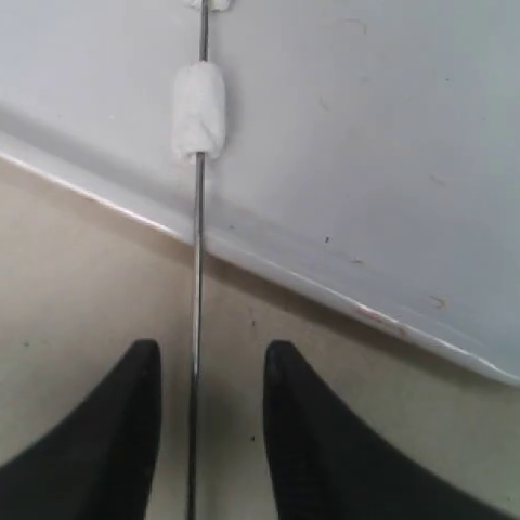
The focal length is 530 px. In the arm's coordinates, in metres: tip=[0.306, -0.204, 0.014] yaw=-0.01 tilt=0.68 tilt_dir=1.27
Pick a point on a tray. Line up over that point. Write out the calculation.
Tray: at (382, 183)
Going straight down, the gripper lands at: (195, 380)
Offset right in the picture ~ 0.060 m
Offset up in the picture ~ 0.061 m
Picture right, in the arm's axes = (cos(yaw), sin(yaw)) = (cos(-0.01), sin(-0.01)) = (1.000, -0.010)
Picture up, in the arm's axes = (-sin(yaw), cos(yaw)) = (0.010, 1.000)
Move = offset right * picture right + offset up * picture up = 0.060 * (1.000, -0.010) + 0.061 * (0.010, 1.000) = (0.061, 0.060) m
New position = tip + move = (0.306, -0.204) + (0.061, 0.060) = (0.367, -0.144) m
Length of the move = sqrt(0.061**2 + 0.060**2) = 0.086 m
Already lined up (within 0.02 m)? 0.086 >= 0.02, so no
